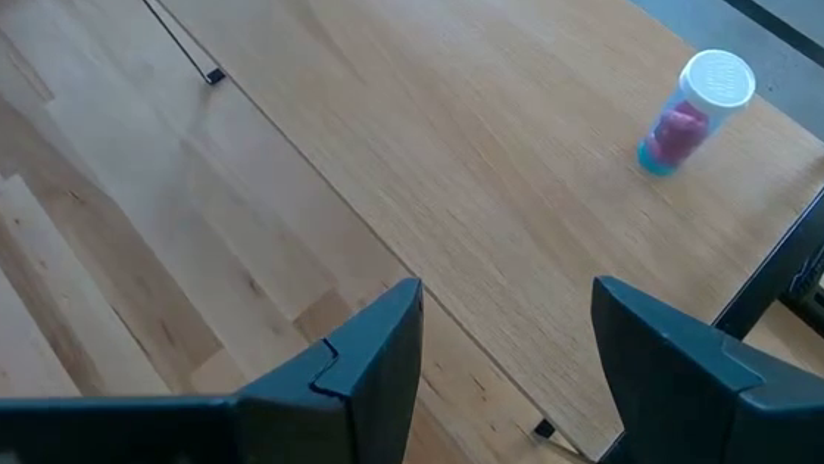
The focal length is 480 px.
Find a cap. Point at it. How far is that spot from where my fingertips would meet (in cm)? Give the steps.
Where the fingertips would meet: at (515, 296), depth ≈ 10.9 cm
Cap: at (717, 75), depth ≈ 18.2 cm
Ahead = object depth − fingertip depth = 18.2 − 10.9 = 7.3 cm
Right of the fingertips ≈ 8.5 cm
Down from the fingertips ≈ -7.2 cm
Total distance = √(ahead² + right² + down²) = √(7.3² + 8.5² + (-7.2)²) = 13.3 cm
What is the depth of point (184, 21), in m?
0.262
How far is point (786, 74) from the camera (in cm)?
152.8
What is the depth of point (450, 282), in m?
0.211
